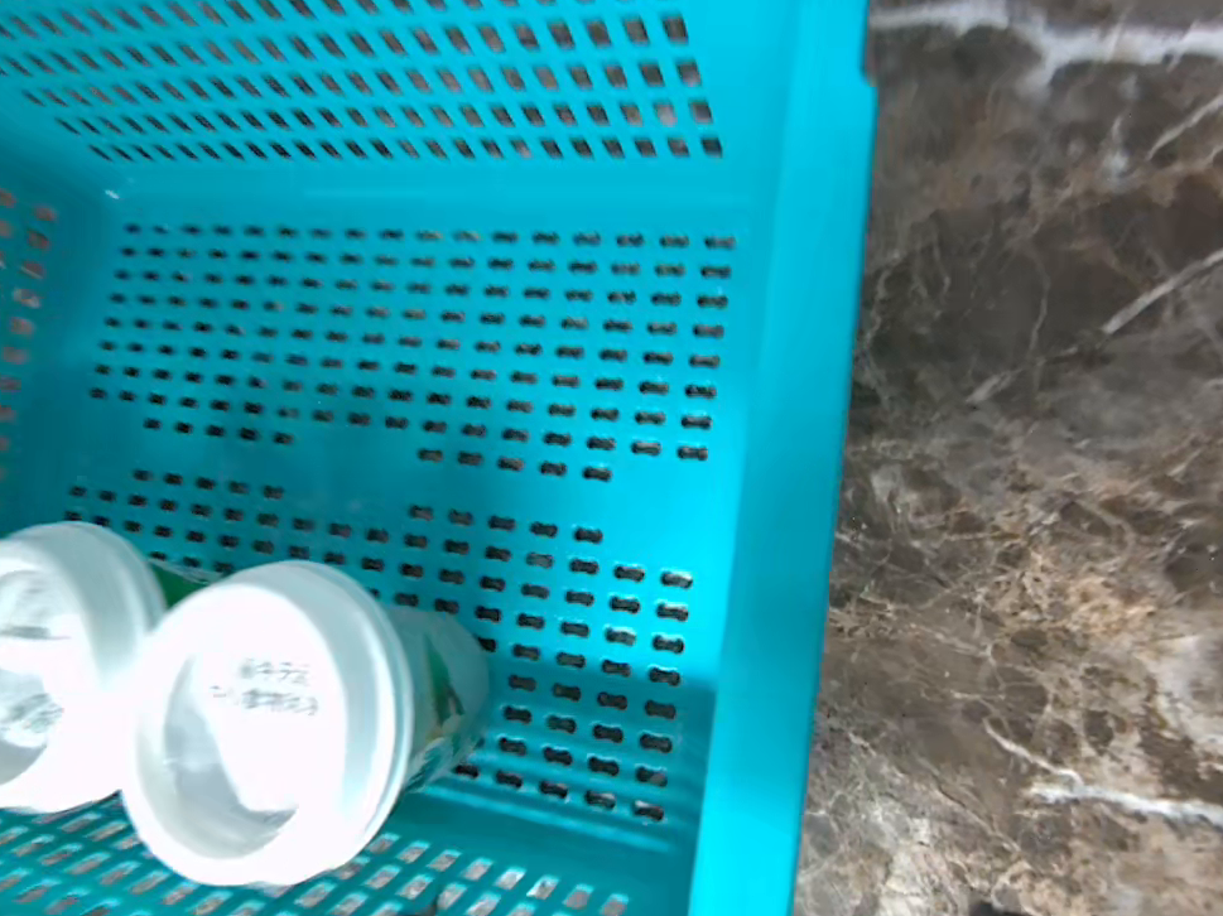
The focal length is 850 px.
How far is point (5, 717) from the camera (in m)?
0.228
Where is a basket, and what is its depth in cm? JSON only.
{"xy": [283, 196], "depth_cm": 31.8}
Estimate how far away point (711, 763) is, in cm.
14.3
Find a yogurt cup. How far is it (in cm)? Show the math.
Position in the image: (308, 700)
Edge pixels: (183, 601), (384, 822)
Apparent span = sqrt((384 - 183)^2 + (822 - 601)^2) = 299 px
Real span ≈ 7.1 cm
Distance from the camera = focal length * real span / apparent span = 850 * 7.1 / 299 = 20.2 cm
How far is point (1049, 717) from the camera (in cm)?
22.5
